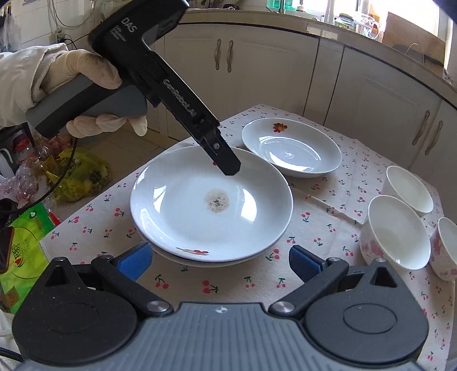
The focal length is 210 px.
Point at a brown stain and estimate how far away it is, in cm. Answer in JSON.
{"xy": [211, 200], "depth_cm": 26.0}
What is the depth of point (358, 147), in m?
0.419
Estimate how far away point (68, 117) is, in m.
0.153
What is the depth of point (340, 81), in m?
0.557
